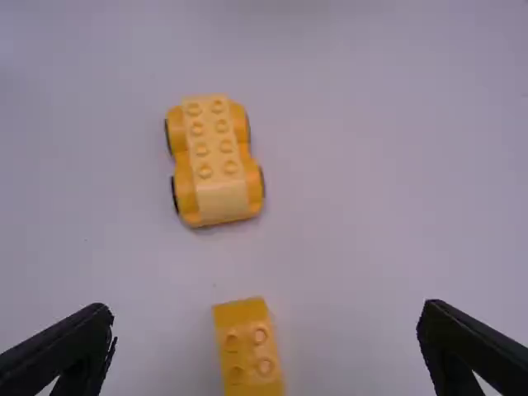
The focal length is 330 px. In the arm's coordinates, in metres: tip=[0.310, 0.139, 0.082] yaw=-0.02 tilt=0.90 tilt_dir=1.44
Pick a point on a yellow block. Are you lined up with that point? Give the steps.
Yellow block: pixel (248, 351)
Where the gripper would land if lowered vertically: (245, 336)
Error right in the image ≈ 0.002 m
Error up in the image ≈ -0.008 m
Image right, in the arm's axes = (cos(yaw), sin(yaw)) = (cos(-0.02), sin(-0.02)) = (1.000, -0.020)
Image up, in the arm's axes = (-sin(yaw), cos(yaw)) = (0.020, 1.000)
Move = error right * image right + error up * image up = 0.002 * (1.000, -0.020) + (-0.008) * (0.020, 1.000) = (0.002, -0.008) m
Target = tip + move = (0.310, 0.139) + (0.002, -0.008) = (0.312, 0.131) m
Length of the move = sqrt(0.002^2 + (-0.008)^2) = 0.008 m
Lined up (within 0.02 m)? 0.008 < 0.02, so yes
